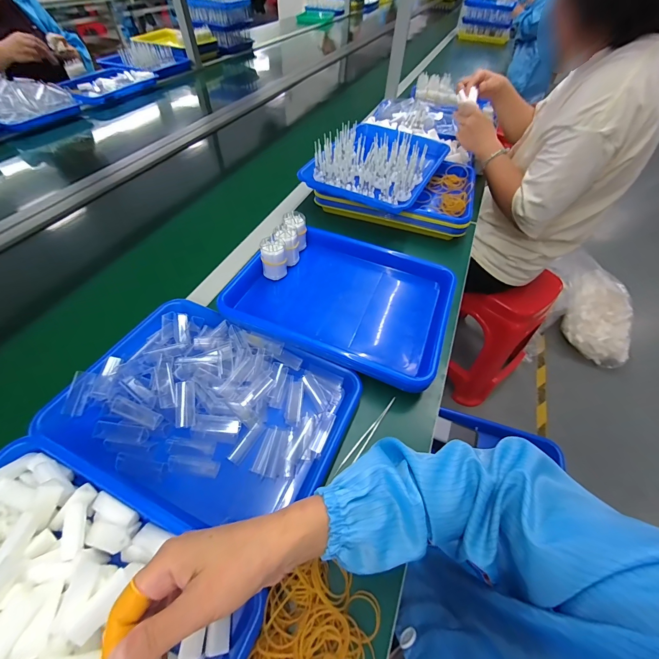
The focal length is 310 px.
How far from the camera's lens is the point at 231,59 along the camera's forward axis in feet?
5.674

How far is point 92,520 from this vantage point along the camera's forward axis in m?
0.311

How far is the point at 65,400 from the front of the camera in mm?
375

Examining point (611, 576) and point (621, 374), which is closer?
point (611, 576)

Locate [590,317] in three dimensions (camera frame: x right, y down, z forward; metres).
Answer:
(1.196, -0.056, 1.404)

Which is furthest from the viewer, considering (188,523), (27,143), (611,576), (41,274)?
(41,274)

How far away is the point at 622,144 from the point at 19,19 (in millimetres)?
2074

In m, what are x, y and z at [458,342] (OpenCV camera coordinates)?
(0.574, 0.059, 1.370)

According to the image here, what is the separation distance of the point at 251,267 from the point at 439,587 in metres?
0.510

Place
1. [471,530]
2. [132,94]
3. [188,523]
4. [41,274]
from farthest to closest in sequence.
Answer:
[41,274], [132,94], [188,523], [471,530]

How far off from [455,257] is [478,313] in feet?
1.398

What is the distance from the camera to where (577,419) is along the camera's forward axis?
128.5cm

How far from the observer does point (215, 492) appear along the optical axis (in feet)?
1.101

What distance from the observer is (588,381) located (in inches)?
52.70

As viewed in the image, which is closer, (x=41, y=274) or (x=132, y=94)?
(x=132, y=94)

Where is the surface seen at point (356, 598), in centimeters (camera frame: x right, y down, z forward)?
(2.6, 25.7, 29.4)

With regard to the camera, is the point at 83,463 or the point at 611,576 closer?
the point at 611,576

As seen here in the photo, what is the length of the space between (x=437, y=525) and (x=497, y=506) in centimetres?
5.2

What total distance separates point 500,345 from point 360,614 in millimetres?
979

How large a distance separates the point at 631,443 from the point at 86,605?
1.671 m

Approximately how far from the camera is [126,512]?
306 millimetres

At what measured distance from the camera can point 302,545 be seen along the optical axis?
0.222 meters

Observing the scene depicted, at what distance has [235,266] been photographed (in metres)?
0.630
